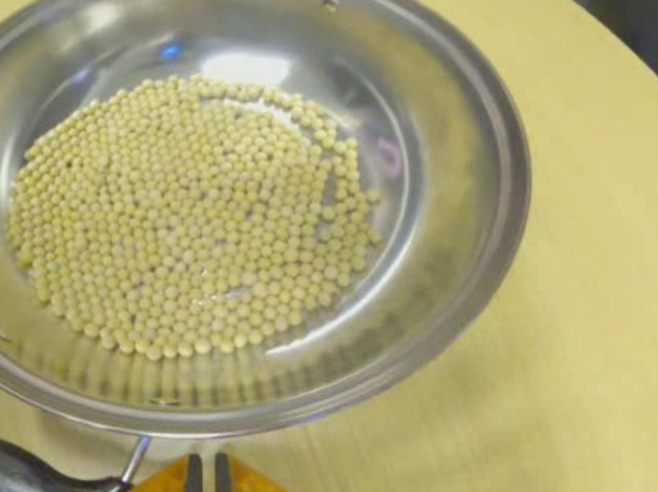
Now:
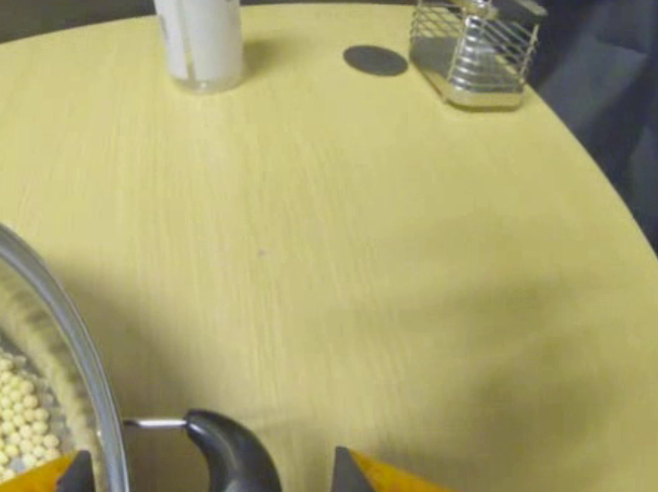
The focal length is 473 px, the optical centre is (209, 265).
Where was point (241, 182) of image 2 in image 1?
out of view
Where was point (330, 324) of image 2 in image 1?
hidden
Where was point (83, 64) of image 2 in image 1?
out of view
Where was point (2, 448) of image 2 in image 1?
[275, 107]
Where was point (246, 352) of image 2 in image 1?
hidden
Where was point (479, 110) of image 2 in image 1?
out of view
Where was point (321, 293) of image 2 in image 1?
hidden
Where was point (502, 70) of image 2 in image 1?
out of view
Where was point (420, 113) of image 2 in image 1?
out of view
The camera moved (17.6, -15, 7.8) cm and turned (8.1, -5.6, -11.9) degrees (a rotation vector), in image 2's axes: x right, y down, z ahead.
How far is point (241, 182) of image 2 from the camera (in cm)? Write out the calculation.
Match in image 1: out of view, so can't triangulate
Depth ~ 27.9 cm
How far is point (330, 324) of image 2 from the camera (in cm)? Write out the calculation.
Match in image 1: hidden, so can't triangulate
Depth ~ 21.9 cm
